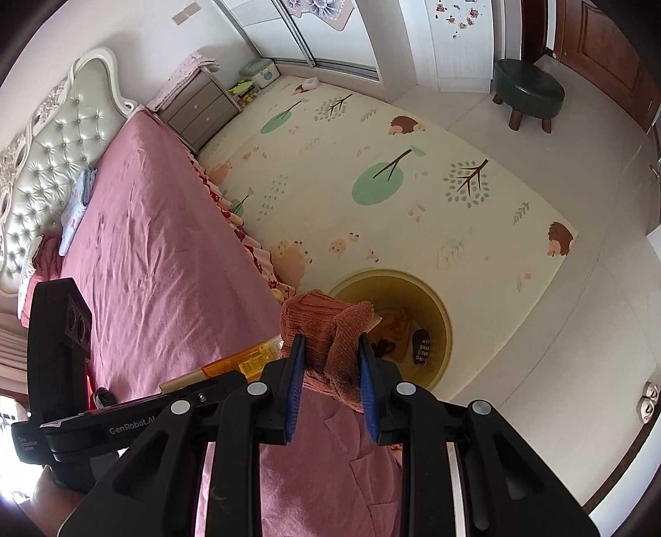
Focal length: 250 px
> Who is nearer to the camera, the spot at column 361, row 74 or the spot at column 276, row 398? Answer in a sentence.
Between the spot at column 361, row 74 and the spot at column 276, row 398, the lens is nearest to the spot at column 276, row 398.
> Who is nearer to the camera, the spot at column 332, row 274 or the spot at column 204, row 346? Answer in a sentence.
Between the spot at column 332, row 274 and the spot at column 204, row 346, the lens is nearest to the spot at column 204, row 346.
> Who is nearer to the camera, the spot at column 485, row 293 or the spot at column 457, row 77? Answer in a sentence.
Between the spot at column 485, row 293 and the spot at column 457, row 77, the lens is nearest to the spot at column 485, row 293.
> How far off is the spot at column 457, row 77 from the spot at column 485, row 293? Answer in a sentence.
The actual distance between the spot at column 485, row 293 and the spot at column 457, row 77 is close to 39.4 in.
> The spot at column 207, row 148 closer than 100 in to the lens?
yes
